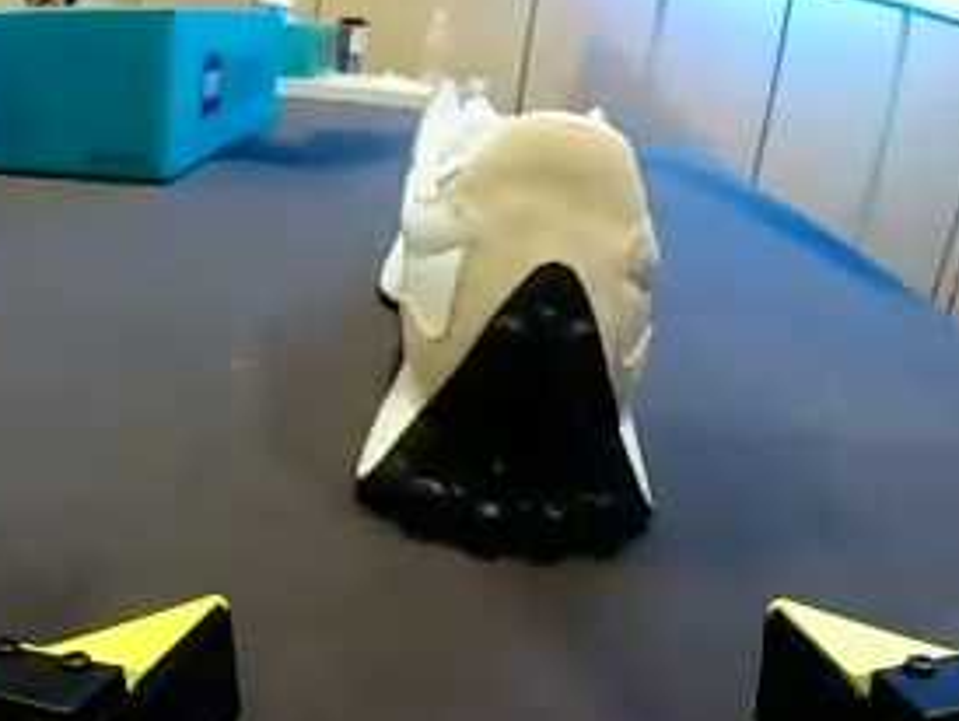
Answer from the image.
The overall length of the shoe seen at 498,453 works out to 12.6 centimetres.
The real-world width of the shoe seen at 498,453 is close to 7.1 centimetres.
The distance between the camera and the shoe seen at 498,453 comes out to 20.6 centimetres.
